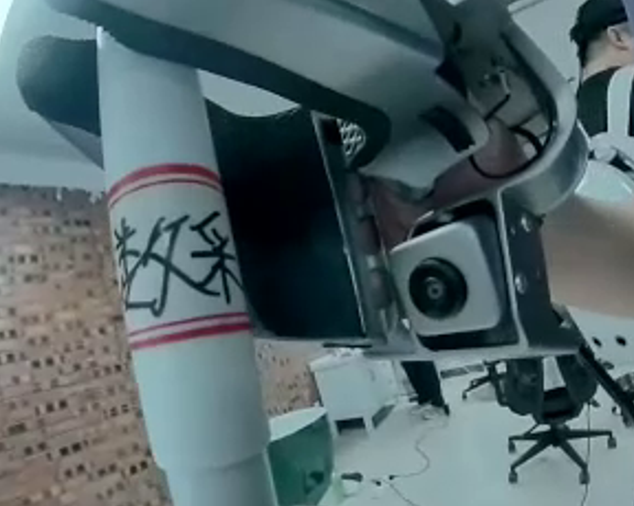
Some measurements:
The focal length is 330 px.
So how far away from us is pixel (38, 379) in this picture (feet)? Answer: 4
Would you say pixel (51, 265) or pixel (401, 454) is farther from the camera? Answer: pixel (401, 454)
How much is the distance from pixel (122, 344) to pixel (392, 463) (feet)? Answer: 7
